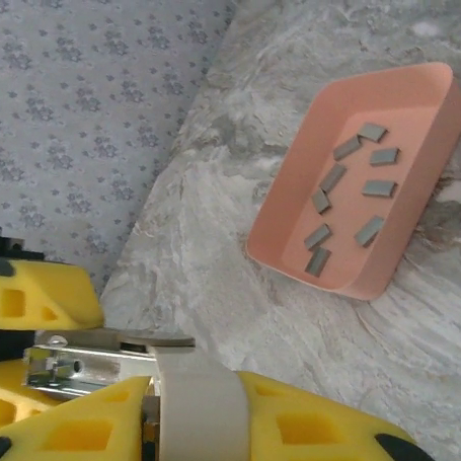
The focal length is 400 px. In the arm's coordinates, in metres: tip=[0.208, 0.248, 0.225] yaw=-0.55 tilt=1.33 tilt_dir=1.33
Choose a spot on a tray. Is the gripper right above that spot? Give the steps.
Tray: at (431, 91)
Where the gripper would land: right of the picture
Error right in the picture ≈ 0.078 m (as if seen from straight overhead; perspective puts the point's pixel left of the landing spot)
Error up in the picture ≈ 0.250 m
Picture right, in the arm's axes = (cos(yaw), sin(yaw)) = (cos(-0.55), sin(-0.55)) = (0.853, -0.523)
Picture up, in the arm's axes = (-sin(yaw), cos(yaw)) = (0.523, 0.853)
Move = error right * picture right + error up * picture up = 0.078 * (0.853, -0.523) + 0.250 * (0.523, 0.853) = (0.197, 0.172) m
Target = tip + move = (0.208, 0.248) + (0.197, 0.172) = (0.405, 0.420) m
Distance to move = sqrt(0.197^2 + 0.172^2) = 0.262 m
Lined up (within 0.02 m)? 0.262 >= 0.02, so no
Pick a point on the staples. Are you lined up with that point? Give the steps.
Staples: at (378, 188)
Where the gripper would land: right of the picture
Error right in the picture ≈ 0.008 m (as if seen from straight overhead; perspective puts the point's pixel left of the landing spot)
Error up in the picture ≈ 0.211 m
Picture right, in the arm's axes = (cos(yaw), sin(yaw)) = (cos(-0.55), sin(-0.55)) = (0.853, -0.523)
Picture up, in the arm's axes = (-sin(yaw), cos(yaw)) = (0.523, 0.853)
Move = error right * picture right + error up * picture up = 0.008 * (0.853, -0.523) + 0.211 * (0.523, 0.853) = (0.117, 0.176) m
Target = tip + move = (0.208, 0.248) + (0.117, 0.176) = (0.325, 0.424) m
Distance to move = sqrt(0.117^2 + 0.176^2) = 0.211 m
Lined up (within 0.02 m)? 0.211 >= 0.02, so no
